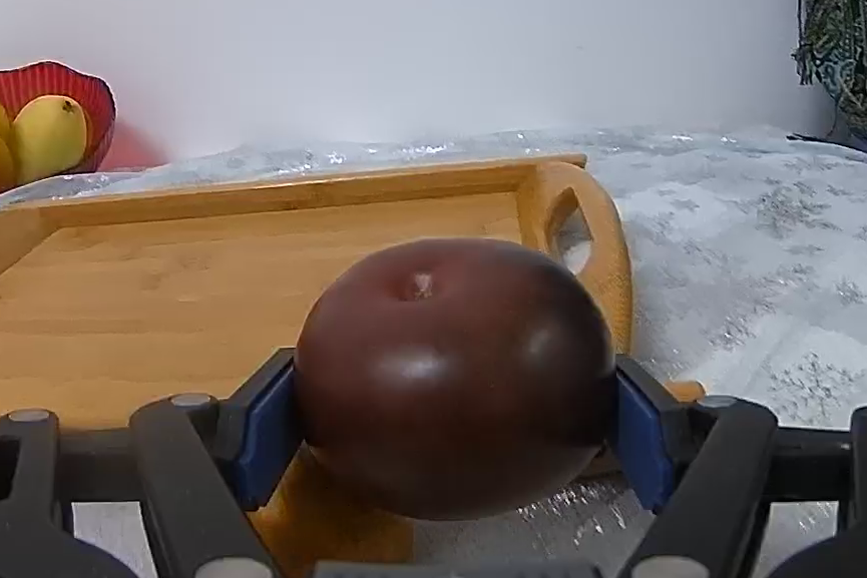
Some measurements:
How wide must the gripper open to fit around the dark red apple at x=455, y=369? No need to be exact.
roughly 5 centimeters

